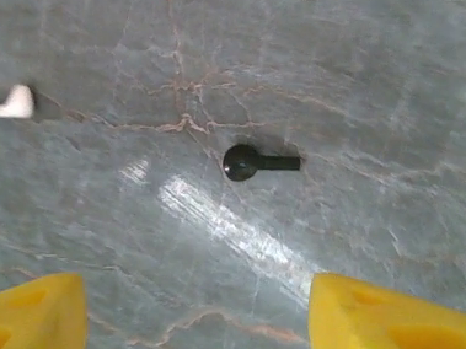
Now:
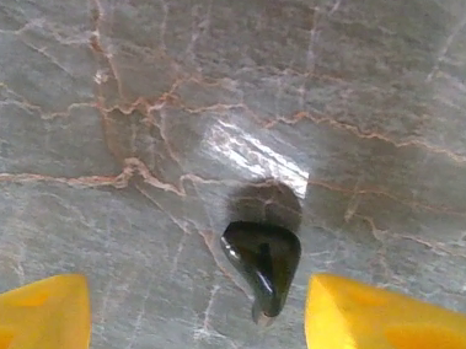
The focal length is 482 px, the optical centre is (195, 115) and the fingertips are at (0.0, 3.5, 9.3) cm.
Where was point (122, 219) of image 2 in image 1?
[178, 150]
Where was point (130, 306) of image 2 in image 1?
[178, 211]
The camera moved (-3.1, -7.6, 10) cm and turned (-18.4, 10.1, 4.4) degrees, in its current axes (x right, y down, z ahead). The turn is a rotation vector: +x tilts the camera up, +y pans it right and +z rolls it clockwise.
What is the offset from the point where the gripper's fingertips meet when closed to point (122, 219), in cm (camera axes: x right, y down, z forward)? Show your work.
In image 1: (178, 150)
Lens distortion: small
Without the rotation = (178, 150) rotated by (18.4, -10.1, -4.4) degrees = (86, -4)
Shift in y = -4 - 219 = -223 px
Pixels from centre = -4 - 115 = -119 px
Depth = (focal length · move down - pixels from centre · move ahead) / shift = (482 · (-7.6) - (-119) · 10) / (-223) = (-3663.2 - (-1190)) / (-223) = -2473.2 / (-223) = 11.1 cm
Right of the camera = (x - centre x) · depth / focal length = (122 - 195) · 11.1 / 482 = -1.7 cm
Down from the camera = (y - centre y) · depth / focal length = (219 - 115) · 11.1 / 482 = 2.4 cm
From the fingertips = (right, down, depth) - fingertips = (-1.7, 2.4, 11.1) - (0.0, 3.5, 9.3) = (-1.7, -1.1, 1.8) cm
Between the fingers? no
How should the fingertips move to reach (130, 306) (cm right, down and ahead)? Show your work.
In image 1: (178, 211)
Lens distortion: small
Without the rotation = (178, 211) rotated by (18.4, -10.1, -4.4) degrees = (93, 59)
Shift in y = 59 - 306 = -247 px
Pixels from centre = 59 - 115 = -56 px
Depth = (focal length · move down - pixels from centre · move ahead) / shift = (482 · (-7.6) - (-56) · 10) / (-247) = (-3663.2 - (-560)) / (-247) = -3103.2 / (-247) = 12.6 cm
Right of the camera = (x - centre x) · depth / focal length = (130 - 195) · 12.6 / 482 = -1.7 cm
Down from the camera = (y - centre y) · depth / focal length = (306 - 115) · 12.6 / 482 = 5.0 cm
From the fingertips = (right, down, depth) - fingertips = (-1.7, 5.0, 12.6) - (0.0, 3.5, 9.3) = (-1.7, 1.5, 3.3) cm
Between the fingers? no
